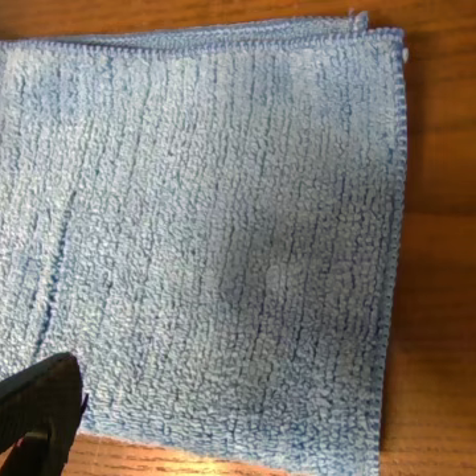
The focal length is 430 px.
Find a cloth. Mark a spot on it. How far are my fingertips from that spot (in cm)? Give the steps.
Where the fingertips would meet: at (286, 393), depth: about 9.5 cm
Cloth: at (136, 184), depth: about 16.9 cm
Ahead = object depth - fingertip depth = 16.9 - 9.5 = 7.4 cm
Right of the fingertips: about -5.9 cm
Down from the fingertips: about -5.5 cm
Straight-line distance = sqrt(ahead^2 + right^2 + down^2) = sqrt(7.4^2 + (-5.9)^2 + (-5.5)^2) = 10.9 cm
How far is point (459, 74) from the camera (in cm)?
14.8
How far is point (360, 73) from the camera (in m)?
0.147
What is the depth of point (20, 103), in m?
0.184
